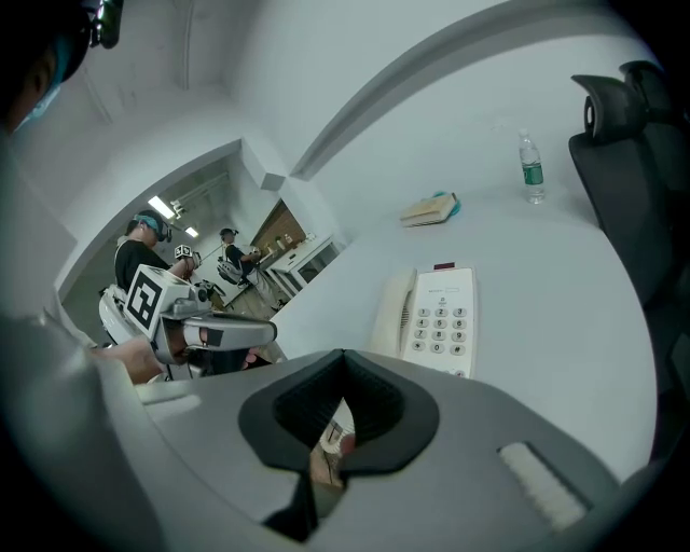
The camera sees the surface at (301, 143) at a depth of 114.0 cm.
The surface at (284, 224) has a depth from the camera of 280.1 cm.
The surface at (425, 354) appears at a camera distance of 20.9 cm.
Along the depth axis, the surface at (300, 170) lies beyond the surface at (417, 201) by 54.7 cm.
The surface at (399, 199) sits 108.5 cm from the camera.
